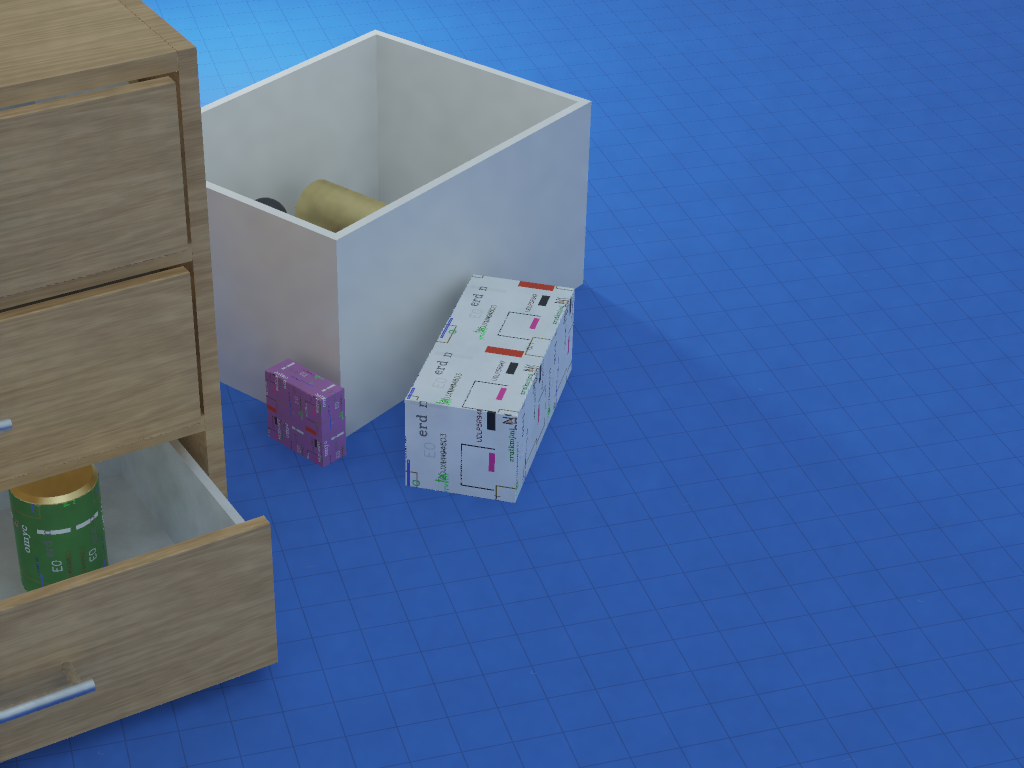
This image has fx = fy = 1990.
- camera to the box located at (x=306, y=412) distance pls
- The box located at (x=306, y=412) appears at a camera distance of 1.88 m.
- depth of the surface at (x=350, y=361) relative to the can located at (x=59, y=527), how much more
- Behind the can located at (x=59, y=527), at a greater camera distance, sits the surface at (x=350, y=361), by 0.26 m.
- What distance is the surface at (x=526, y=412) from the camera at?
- The camera is separated from the surface at (x=526, y=412) by 1.84 m.
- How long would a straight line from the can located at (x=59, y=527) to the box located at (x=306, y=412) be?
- The Euclidean distance from the can located at (x=59, y=527) to the box located at (x=306, y=412) measures 0.31 m.
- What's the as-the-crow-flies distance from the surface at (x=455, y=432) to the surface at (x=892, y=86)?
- The direct distance between the surface at (x=455, y=432) and the surface at (x=892, y=86) works out to 1.12 m.
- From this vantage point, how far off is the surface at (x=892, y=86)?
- The surface at (x=892, y=86) lies at roughly 2.68 m from the camera.
